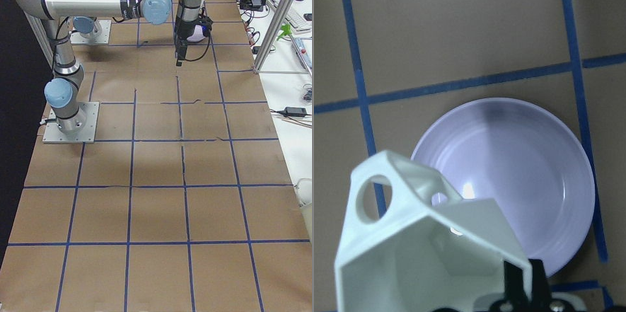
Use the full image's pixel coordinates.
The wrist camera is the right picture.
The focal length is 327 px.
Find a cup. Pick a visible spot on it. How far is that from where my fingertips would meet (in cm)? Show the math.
Where the fingertips would meet: at (526, 274), depth ≈ 16.0 cm
Cup: at (414, 254), depth ≈ 18.4 cm
Forward = object depth - fingertip depth = 18.4 - 16.0 = 2.4 cm
Right of the fingertips ≈ -6.1 cm
Down from the fingertips ≈ -0.2 cm
Distance = sqrt(forward^2 + right^2 + down^2) = sqrt(2.4^2 + (-6.1)^2 + (-0.2)^2) = 6.6 cm
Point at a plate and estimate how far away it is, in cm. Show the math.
Pixel: (520, 163)
Opposite edges: (451, 109), (589, 227)
Size in pixels = sqrt((589 - 451)^2 + (227 - 109)^2) = 182 px
Real size ≈ 18.8 cm
Distance from the camera = focal length * real size / size in pixels = 327 * 18.8 / 182 = 33.8 cm
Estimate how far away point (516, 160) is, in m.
0.36
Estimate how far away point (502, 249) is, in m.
0.14
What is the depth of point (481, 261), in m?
0.21
